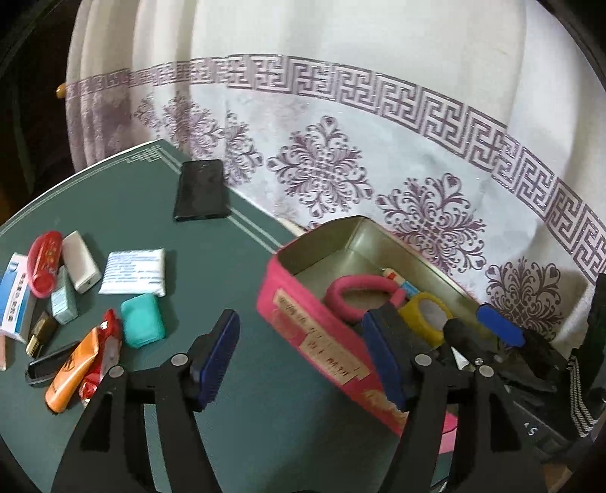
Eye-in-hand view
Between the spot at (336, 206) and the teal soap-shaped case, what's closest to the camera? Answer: The teal soap-shaped case
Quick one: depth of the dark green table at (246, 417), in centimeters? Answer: 14.8 cm
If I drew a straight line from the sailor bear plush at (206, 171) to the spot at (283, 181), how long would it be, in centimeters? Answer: Not in view
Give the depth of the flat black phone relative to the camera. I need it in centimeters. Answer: 32.5 cm
